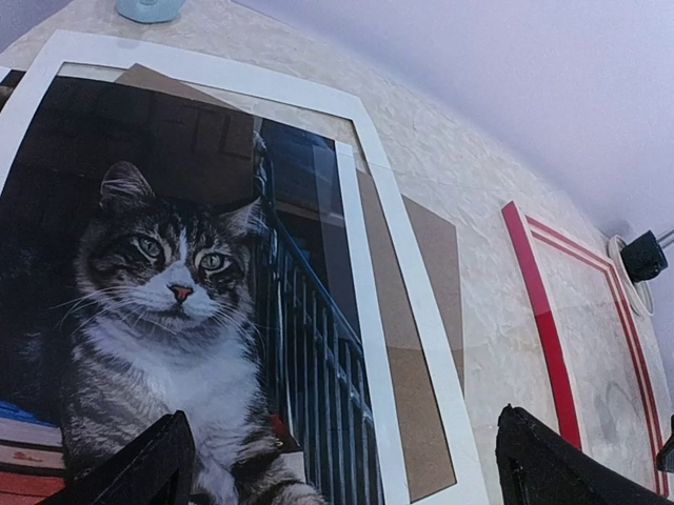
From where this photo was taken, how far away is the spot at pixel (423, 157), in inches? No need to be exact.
The depth is 15 inches.
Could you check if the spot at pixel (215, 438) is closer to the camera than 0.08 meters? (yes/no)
no
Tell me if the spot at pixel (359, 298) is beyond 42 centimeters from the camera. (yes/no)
no
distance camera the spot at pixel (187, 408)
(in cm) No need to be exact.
That's 15 centimeters.
